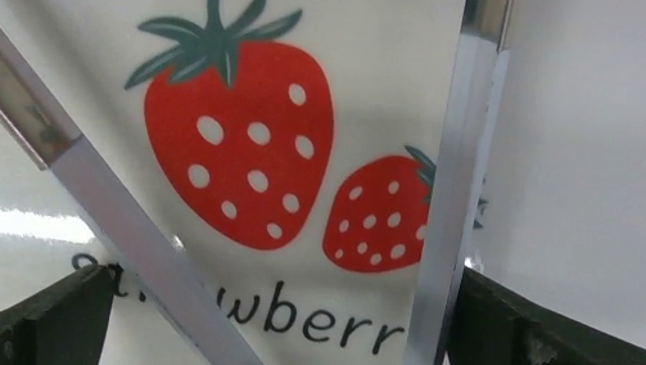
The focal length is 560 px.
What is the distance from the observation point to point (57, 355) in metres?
0.108

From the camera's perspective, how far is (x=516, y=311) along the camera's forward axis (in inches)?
4.24

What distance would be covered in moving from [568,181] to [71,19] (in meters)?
0.129

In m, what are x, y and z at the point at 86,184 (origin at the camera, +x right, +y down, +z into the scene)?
(-0.060, 0.001, 0.137)

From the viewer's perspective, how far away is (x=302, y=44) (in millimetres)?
132

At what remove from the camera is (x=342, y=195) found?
0.145 metres

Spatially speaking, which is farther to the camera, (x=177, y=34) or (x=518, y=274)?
(x=518, y=274)

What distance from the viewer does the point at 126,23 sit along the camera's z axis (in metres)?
0.127

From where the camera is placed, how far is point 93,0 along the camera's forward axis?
125 millimetres

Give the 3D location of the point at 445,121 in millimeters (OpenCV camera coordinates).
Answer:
(30, -15, 141)

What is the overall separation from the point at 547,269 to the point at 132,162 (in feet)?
0.380

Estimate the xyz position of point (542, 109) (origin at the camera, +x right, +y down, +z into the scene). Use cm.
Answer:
(5.4, -1.8, 14.2)

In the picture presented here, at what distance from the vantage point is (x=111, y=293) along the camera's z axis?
0.144 m

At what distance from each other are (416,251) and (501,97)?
45mm

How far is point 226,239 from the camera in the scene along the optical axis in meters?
0.147

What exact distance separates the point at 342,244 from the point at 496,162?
0.045 metres

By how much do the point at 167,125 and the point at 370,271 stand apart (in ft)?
0.220

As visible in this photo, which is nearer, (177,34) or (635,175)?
(177,34)

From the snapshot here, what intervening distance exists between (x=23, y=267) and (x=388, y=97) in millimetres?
108

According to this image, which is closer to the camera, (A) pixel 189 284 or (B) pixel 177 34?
(B) pixel 177 34

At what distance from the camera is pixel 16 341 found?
91mm
